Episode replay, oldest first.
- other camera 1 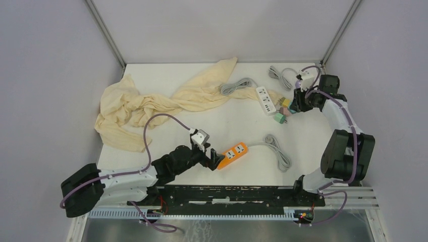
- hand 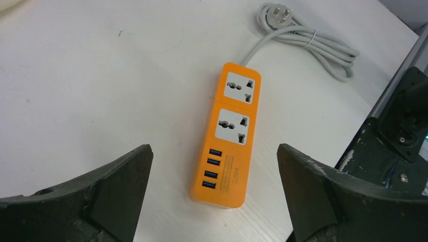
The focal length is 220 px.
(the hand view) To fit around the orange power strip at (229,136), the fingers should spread 4.9 cm.
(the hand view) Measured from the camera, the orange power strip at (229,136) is 22.1 cm away.
